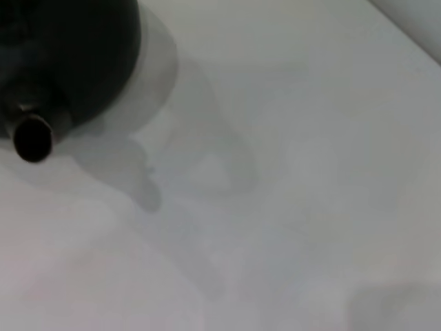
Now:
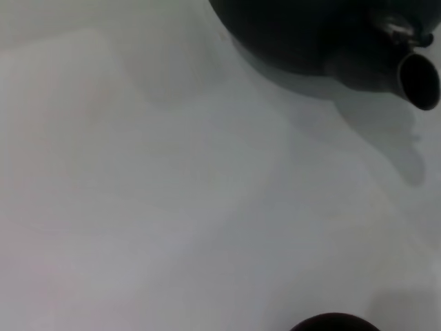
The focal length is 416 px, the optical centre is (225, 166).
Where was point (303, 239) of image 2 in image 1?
[45, 304]
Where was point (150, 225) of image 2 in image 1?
out of view
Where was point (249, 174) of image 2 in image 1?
out of view
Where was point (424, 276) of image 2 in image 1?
[161, 303]
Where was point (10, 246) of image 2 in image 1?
out of view
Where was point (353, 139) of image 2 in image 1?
[85, 195]
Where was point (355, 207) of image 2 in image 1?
[92, 257]
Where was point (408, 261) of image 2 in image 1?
[146, 293]
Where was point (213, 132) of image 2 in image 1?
out of view
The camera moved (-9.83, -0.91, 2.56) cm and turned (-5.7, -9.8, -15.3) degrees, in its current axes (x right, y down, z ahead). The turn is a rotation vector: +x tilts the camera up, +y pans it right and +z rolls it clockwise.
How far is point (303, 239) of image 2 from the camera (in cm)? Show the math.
In image 1: (45, 304)
Lens distortion: small
Without the rotation = (45, 304) rotated by (5.7, 9.8, 15.3) degrees = (105, 214)
Parallax in x = 105 − 303 = -198 px
Pixels from centre = 105 − 225 = -120 px
Depth = (focal length × move right − pixels from centre × move ahead) / parallax = (416 × (-9.83) − (-120) × 2.56) / (-198) = (-4089.28 − (-307.2)) / (-198) = -3782.08 / (-198) = 19.1 cm
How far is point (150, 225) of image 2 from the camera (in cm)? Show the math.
In image 1: out of view, so can't triangulate
Depth by eye ≈ 19.6 cm
